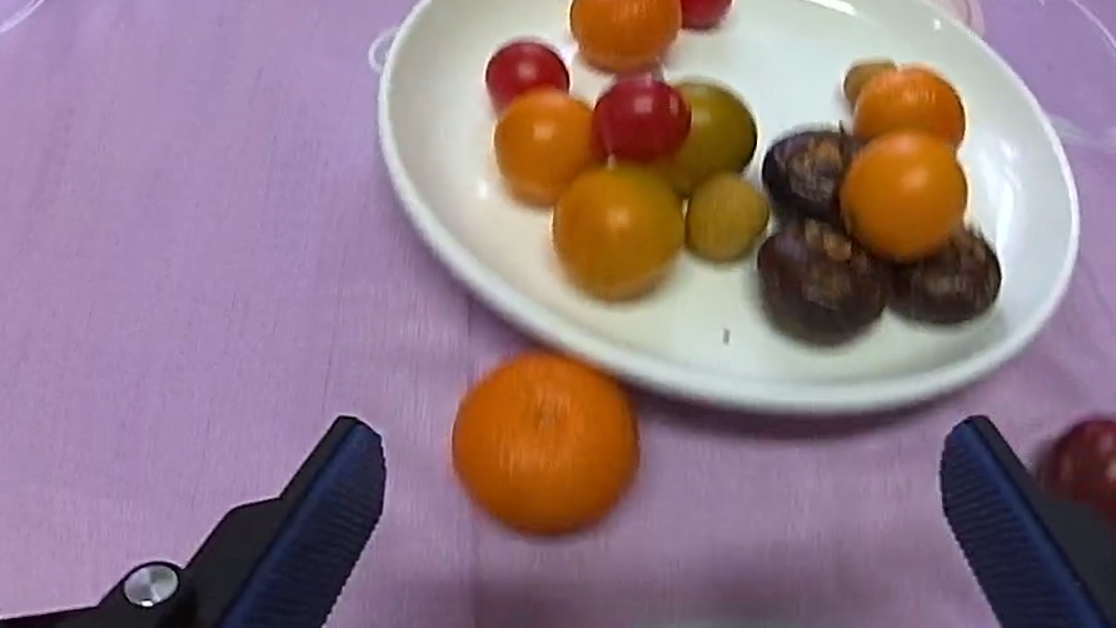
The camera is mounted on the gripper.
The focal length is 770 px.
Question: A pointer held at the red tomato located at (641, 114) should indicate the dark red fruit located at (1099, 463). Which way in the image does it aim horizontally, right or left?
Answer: right

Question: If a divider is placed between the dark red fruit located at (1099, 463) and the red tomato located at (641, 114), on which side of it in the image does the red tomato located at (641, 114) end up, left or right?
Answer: left

